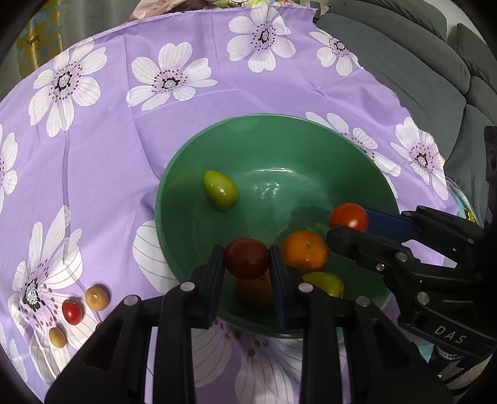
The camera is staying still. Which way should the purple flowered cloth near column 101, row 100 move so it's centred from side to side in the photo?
right
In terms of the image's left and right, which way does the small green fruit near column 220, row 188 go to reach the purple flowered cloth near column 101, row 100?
left
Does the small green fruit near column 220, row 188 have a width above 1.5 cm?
yes
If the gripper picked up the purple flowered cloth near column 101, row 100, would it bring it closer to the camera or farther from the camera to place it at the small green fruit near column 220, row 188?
closer
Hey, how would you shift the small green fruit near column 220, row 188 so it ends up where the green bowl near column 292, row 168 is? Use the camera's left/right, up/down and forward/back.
right by 8.3 cm, up by 2.8 cm and forward by 4.1 cm
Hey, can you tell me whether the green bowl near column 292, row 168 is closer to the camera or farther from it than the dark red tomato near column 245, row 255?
farther
